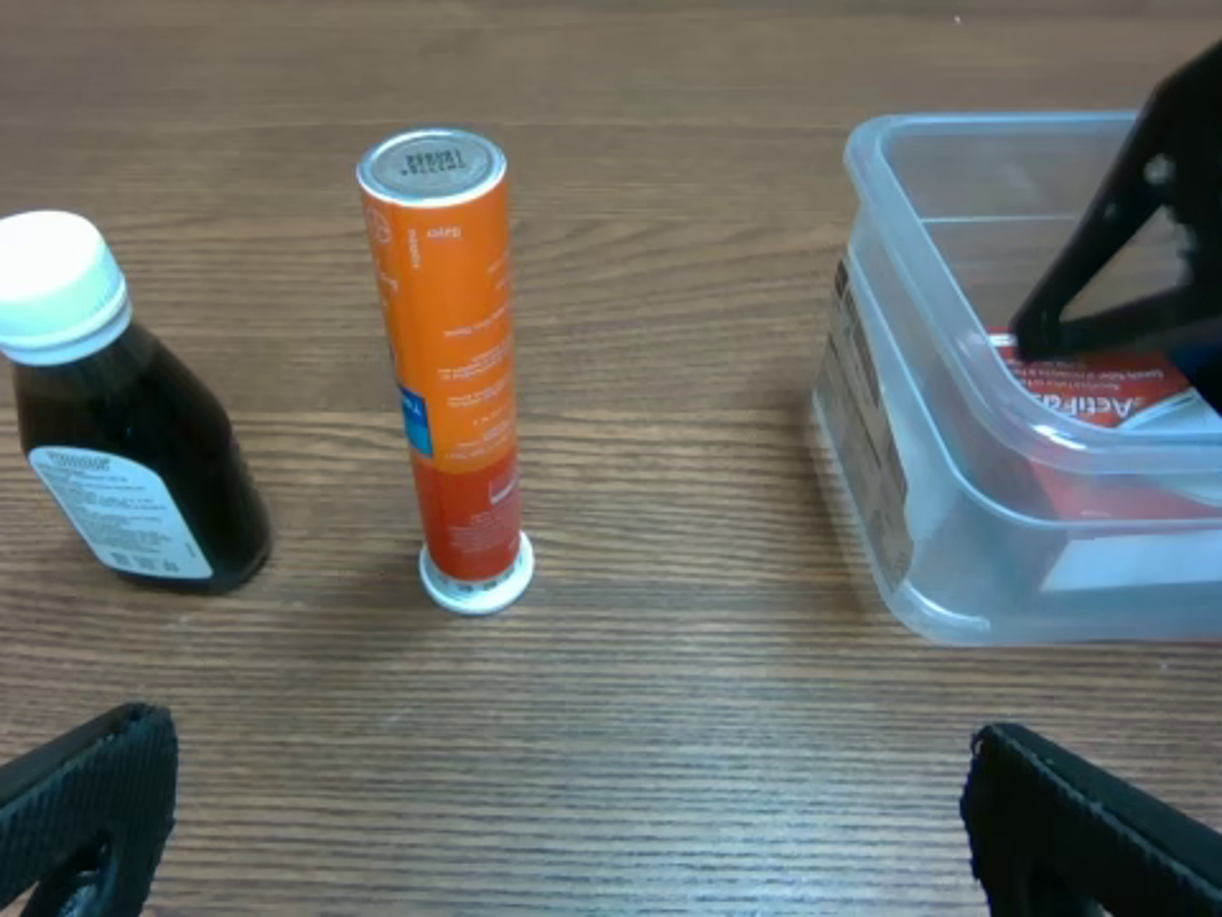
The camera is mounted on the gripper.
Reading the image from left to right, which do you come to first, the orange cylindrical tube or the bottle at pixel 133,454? the bottle
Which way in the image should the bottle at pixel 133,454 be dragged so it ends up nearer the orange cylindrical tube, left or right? right
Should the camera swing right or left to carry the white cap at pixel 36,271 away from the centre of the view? right
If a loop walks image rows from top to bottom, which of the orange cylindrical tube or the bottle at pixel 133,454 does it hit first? the orange cylindrical tube
